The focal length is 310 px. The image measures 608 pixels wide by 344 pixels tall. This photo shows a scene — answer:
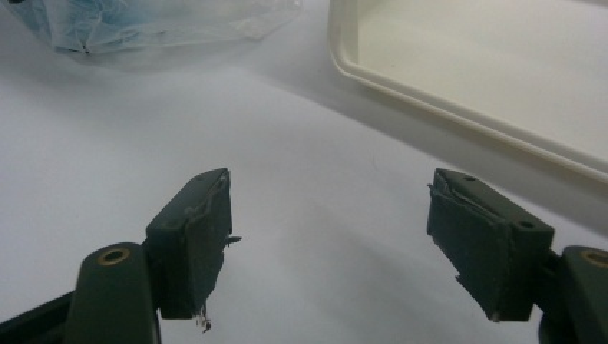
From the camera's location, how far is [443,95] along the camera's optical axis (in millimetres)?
183

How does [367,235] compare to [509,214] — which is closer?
[509,214]

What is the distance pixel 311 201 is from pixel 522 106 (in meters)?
0.134

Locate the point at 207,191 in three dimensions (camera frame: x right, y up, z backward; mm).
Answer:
(-26, -5, -84)

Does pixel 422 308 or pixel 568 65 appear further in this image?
pixel 568 65

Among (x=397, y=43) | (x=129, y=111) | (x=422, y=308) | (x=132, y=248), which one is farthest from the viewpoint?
(x=397, y=43)

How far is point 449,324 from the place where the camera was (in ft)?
0.367

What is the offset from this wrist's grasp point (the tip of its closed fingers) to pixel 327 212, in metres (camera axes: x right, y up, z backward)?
(0.002, -0.012, -0.029)

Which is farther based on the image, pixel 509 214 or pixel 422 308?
pixel 422 308

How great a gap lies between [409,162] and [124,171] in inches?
5.74

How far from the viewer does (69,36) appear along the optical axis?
0.648 ft

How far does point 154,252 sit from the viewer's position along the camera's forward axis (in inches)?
2.62

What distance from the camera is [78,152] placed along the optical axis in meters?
0.169

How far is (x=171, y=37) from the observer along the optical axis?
0.215 meters

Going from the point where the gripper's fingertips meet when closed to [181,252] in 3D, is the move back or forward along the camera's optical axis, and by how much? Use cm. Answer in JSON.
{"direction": "back", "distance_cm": 4.6}

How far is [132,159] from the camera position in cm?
16.5

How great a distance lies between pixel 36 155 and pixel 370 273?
185 mm

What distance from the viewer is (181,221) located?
6.8 centimetres

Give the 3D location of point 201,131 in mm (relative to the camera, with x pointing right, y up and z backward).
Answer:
(-57, 23, -175)

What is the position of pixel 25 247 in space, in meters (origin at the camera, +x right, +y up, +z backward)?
(-0.124, -0.034, -0.138)

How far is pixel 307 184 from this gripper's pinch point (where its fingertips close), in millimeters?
39

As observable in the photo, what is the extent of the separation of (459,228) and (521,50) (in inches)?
7.41

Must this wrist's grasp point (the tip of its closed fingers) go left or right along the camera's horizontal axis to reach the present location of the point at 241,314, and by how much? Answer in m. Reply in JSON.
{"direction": "left", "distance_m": 0.032}

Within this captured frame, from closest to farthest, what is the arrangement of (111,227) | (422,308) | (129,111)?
(422,308) → (111,227) → (129,111)

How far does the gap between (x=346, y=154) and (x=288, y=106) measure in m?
0.048

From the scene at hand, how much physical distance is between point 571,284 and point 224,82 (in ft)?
0.624

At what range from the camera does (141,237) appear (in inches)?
5.45
